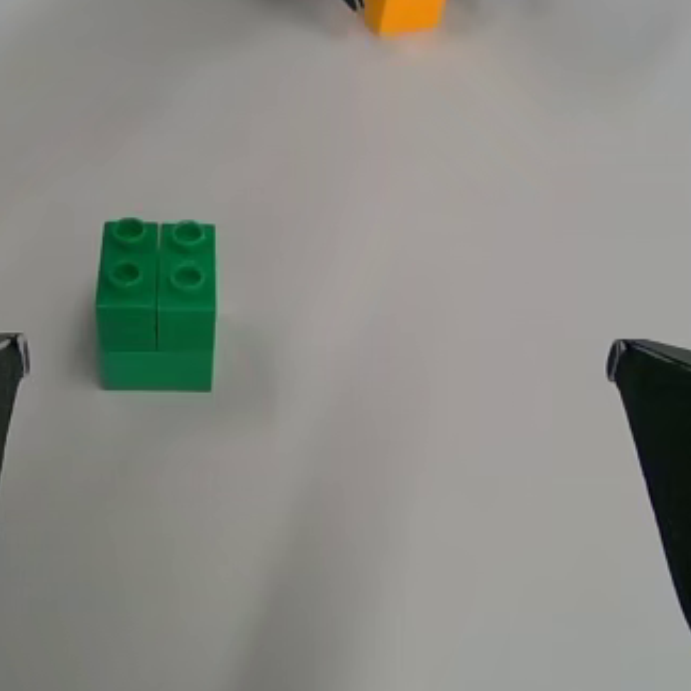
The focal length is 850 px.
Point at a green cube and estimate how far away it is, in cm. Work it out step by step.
Pixel: (186, 284)
Opposite edges: (185, 351), (189, 223)
Size in the image = √((189 − 185)² + (351 − 223)²) = 128 px
Actual size ≈ 3.3 cm
Distance = focal length × actual size / size in the image = 850 × 3.3 / 128 = 21.9 cm
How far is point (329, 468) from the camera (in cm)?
22.0
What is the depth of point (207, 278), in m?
0.211
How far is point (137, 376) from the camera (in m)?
0.227
